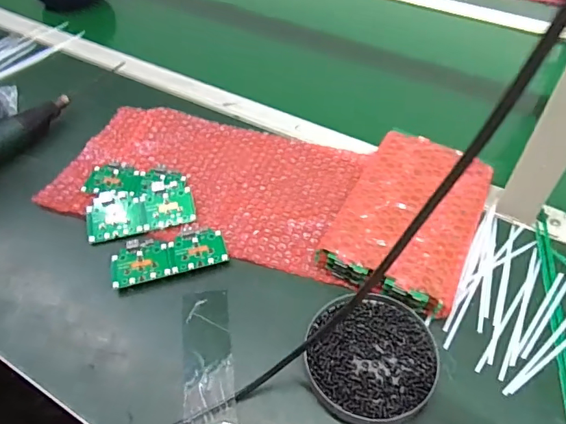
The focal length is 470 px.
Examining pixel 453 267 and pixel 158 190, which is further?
pixel 158 190

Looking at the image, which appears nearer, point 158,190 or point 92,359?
point 92,359

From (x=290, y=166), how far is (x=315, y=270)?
15.1 cm

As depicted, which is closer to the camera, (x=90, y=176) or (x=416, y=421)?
(x=416, y=421)

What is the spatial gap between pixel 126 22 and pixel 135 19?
0.060 feet

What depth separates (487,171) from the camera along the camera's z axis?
528 millimetres

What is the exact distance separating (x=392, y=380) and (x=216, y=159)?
0.334 m

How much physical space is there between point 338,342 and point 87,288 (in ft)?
0.841

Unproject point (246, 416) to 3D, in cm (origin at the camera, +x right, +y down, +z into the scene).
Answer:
(-3.1, 17.1, 38.8)

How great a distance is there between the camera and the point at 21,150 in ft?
1.954

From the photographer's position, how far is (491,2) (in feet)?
3.005

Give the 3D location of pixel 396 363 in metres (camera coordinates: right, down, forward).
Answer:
(0.099, 0.131, 0.403)

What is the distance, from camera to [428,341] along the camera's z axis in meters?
0.410

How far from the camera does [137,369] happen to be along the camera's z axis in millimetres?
416

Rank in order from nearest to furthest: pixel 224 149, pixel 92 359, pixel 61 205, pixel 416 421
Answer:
pixel 416 421 → pixel 92 359 → pixel 61 205 → pixel 224 149

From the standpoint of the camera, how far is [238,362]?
419 millimetres

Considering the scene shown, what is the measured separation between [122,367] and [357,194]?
28.5 cm

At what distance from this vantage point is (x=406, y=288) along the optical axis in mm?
429

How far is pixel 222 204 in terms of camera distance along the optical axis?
53.7 cm

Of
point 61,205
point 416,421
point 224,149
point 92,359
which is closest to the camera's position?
point 416,421

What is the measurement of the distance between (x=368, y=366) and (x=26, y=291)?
0.339 meters

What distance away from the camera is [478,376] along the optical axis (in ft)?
1.333

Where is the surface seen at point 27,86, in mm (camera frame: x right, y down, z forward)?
(-381, -187, 695)
